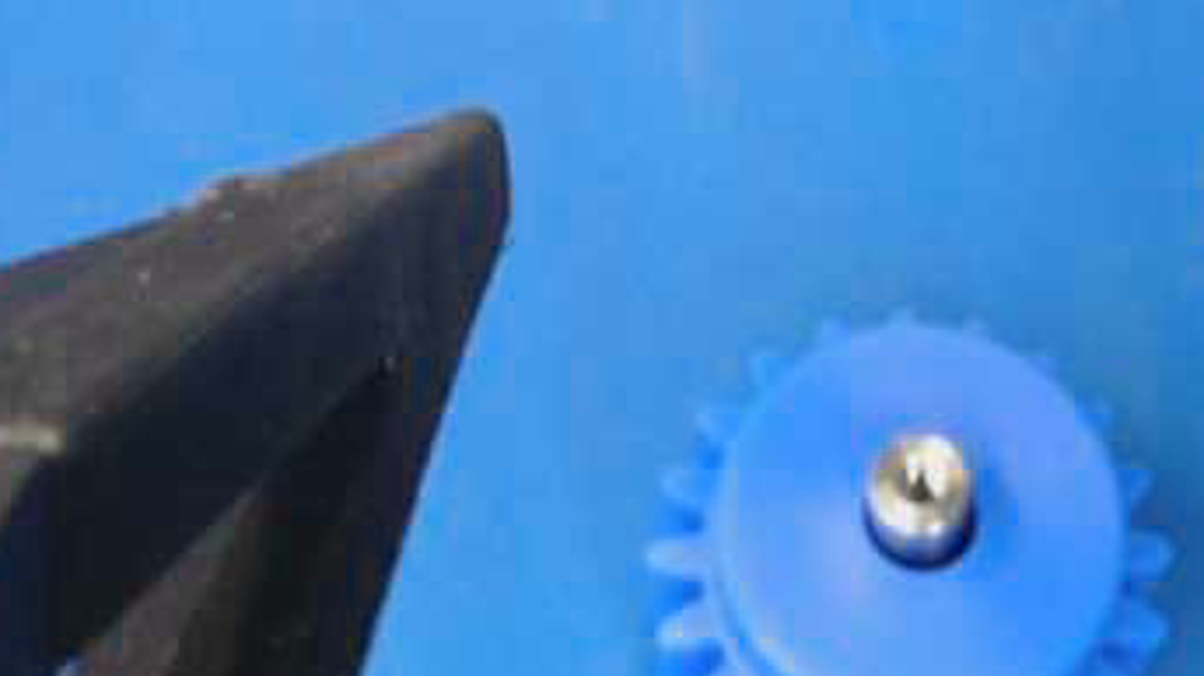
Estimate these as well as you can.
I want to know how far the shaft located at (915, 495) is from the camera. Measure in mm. I'd say 258 mm.
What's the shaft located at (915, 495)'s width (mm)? My estimate is 12 mm.
